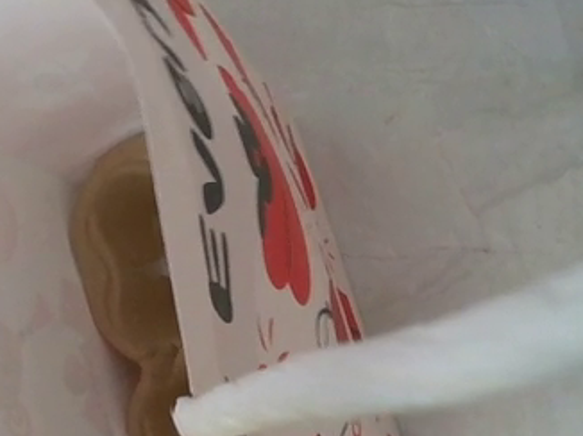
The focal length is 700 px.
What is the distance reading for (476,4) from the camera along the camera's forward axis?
13.35 inches

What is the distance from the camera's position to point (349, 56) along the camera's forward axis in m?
0.355

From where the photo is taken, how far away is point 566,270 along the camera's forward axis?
0.305 m

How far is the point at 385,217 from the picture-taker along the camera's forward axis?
1.107ft

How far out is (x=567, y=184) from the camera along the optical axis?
1.033ft

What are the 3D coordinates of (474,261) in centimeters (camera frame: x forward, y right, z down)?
(32.2, 8.1, 2.0)

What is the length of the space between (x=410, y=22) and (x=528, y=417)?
0.188 meters

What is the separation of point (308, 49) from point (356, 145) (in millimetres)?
56

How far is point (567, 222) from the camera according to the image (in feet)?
1.025

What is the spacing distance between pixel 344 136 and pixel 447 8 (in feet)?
0.242

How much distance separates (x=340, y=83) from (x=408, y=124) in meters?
0.040

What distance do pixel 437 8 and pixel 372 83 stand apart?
44 mm

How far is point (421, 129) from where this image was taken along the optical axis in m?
0.338

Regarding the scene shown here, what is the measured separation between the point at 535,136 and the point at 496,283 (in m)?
0.066

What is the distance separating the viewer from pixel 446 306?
32.3 cm

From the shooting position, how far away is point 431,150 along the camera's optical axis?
33.5 centimetres

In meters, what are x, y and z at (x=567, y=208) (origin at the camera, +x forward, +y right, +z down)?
(0.313, 0.117, -0.003)

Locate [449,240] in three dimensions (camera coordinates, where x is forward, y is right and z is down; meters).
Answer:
(0.327, 0.071, 0.011)
